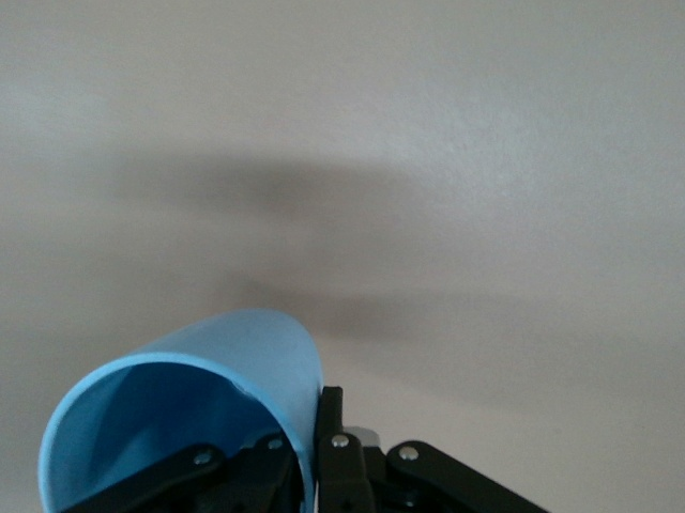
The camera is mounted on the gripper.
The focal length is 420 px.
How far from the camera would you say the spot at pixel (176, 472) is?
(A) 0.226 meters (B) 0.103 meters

B

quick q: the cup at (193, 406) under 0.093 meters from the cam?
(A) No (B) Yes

A

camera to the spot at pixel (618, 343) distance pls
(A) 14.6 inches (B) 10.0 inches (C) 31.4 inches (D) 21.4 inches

B

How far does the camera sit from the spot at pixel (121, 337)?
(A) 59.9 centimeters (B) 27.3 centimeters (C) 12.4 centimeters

B

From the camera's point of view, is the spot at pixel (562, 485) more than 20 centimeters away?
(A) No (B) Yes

B

